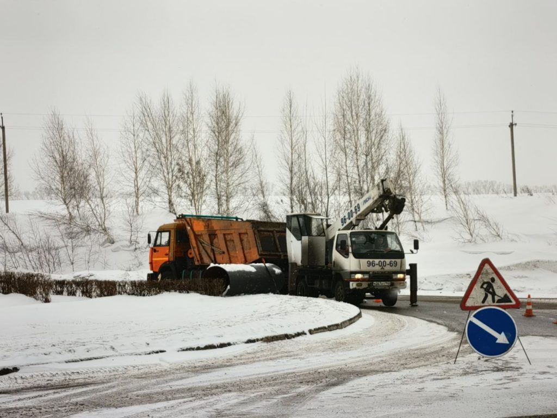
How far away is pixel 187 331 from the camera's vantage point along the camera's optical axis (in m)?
12.3

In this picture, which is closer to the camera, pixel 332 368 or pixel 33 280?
pixel 332 368

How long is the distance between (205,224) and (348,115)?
26521 mm

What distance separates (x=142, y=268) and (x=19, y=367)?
3862 centimetres

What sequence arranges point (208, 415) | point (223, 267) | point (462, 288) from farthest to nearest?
point (462, 288)
point (223, 267)
point (208, 415)

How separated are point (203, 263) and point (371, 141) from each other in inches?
1062

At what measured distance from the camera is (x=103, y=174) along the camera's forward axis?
5938 centimetres

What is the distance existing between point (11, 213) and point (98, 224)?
10521 mm

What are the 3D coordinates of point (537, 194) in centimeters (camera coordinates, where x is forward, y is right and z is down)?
(6066, 2462, -142)

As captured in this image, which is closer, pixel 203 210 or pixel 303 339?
pixel 303 339

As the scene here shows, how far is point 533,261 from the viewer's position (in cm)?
3005

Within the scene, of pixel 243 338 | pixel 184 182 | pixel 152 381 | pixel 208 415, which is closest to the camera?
pixel 208 415

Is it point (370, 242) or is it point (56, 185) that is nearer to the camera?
point (370, 242)

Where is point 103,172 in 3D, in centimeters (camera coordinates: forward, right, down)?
(5947, -1634, -342)

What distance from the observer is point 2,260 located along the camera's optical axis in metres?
49.6

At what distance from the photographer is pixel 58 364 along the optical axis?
9578 millimetres

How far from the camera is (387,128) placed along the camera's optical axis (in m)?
49.0

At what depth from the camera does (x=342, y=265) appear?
20.8 metres

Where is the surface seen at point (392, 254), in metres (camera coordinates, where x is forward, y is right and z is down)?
(20.70, 3.69, 1.49)

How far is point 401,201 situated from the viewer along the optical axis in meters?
21.0

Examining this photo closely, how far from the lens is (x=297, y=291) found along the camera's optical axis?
2258 centimetres

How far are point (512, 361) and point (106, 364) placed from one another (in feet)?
19.8

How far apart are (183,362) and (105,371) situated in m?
1.28
